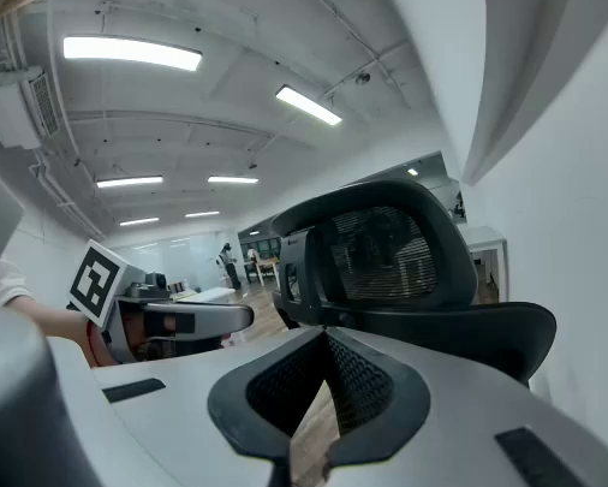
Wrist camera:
What is the distance between the camera and the spot at 304,241? No need to be exact. Write numbers in words. Twenty-two centimetres
Distance, the spot at 374,138 to the spot at 403,146? No need to be exact. Write numbers in words. Sixty centimetres
When you look at this picture and think about how far things are from the camera, which would you say is nearer, the spot at 195,344 or the spot at 405,146? The spot at 195,344
Estimate depth: the spot at 383,134. No need to be exact. Write numbers in words. Two hundred ninety-four centimetres
What's the camera's distance to the spot at 403,146? No need to be exact. Write numbers in words. Two hundred seventy-eight centimetres
